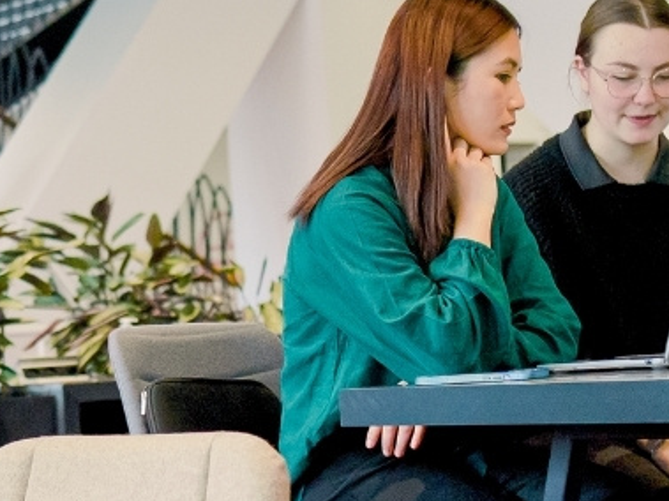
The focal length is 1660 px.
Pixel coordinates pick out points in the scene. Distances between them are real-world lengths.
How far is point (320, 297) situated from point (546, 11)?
492 cm

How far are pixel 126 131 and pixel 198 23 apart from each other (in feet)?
2.05

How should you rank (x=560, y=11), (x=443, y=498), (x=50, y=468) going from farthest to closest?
1. (x=560, y=11)
2. (x=443, y=498)
3. (x=50, y=468)

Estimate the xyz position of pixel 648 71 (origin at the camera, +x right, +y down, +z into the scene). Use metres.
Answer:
(0.54, -0.31, 2.85)

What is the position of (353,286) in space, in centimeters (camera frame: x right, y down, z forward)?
(3, 5, 217)

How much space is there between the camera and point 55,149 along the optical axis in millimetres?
7313

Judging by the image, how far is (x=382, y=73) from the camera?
2333mm

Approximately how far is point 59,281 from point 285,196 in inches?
62.7

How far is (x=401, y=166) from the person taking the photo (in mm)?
2277

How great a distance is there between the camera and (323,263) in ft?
7.31

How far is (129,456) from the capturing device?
1295 mm

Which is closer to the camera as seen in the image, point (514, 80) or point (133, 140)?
point (514, 80)

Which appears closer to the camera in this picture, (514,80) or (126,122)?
(514,80)

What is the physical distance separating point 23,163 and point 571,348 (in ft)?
17.5

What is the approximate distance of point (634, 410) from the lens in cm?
158

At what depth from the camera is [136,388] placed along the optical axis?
2711 millimetres

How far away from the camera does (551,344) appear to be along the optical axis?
238 centimetres

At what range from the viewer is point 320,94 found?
7.74m

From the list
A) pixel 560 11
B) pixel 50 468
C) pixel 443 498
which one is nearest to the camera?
pixel 50 468

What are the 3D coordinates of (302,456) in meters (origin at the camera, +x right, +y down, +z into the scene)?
(-0.04, 0.27, 2.23)

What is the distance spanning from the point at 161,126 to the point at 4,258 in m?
2.24

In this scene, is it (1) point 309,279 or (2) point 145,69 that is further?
(2) point 145,69

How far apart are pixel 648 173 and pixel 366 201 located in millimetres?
808
